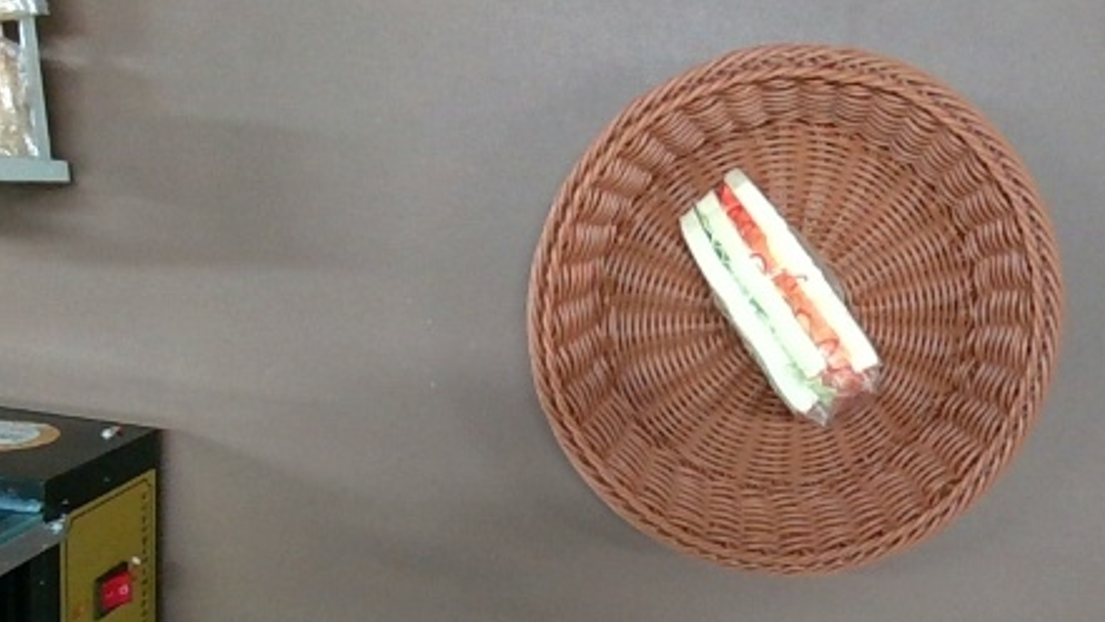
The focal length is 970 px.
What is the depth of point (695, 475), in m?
0.596
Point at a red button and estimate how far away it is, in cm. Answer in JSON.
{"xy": [116, 588], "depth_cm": 58.2}
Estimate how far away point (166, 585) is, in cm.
63.9
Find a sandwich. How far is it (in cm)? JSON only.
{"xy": [780, 297], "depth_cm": 49.3}
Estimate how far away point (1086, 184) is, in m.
0.568
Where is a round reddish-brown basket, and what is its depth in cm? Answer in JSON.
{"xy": [612, 425], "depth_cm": 58.0}
